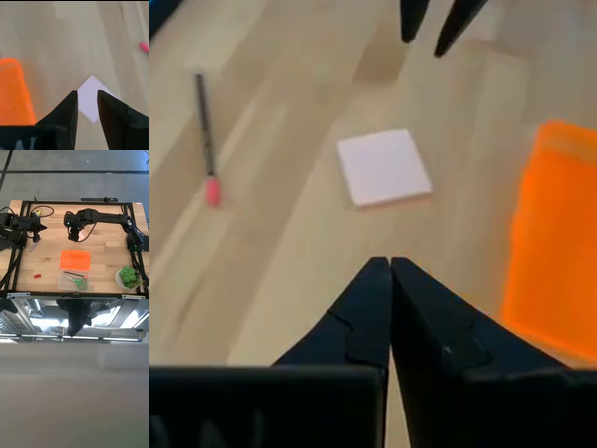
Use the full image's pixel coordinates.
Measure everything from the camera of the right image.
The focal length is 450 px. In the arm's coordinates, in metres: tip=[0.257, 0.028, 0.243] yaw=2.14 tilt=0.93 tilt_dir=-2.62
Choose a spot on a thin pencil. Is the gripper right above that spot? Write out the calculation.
Thin pencil: at (205, 130)
Spot straight below the gripper: (344, 423)
Error right in the image ≈ -0.142 m
Error up in the image ≈ 0.266 m
Image right, in the arm's axes = (cos(yaw), sin(yaw)) = (cos(2.14), sin(2.14)) = (-0.539, 0.842)
Image up, in the arm's axes = (-sin(yaw), cos(yaw)) = (-0.842, -0.539)
Move = error right * image right + error up * image up = -0.142 * (-0.539, 0.842) + 0.266 * (-0.842, -0.539) = (-0.147, -0.263) m
New position = tip + move = (0.257, 0.028) + (-0.147, -0.263) = (0.110, -0.235) m
Length of the move = sqrt((-0.147)^2 + (-0.263)^2) = 0.301 m
Lined up (within 0.02 m)? 0.301 >= 0.02, so no
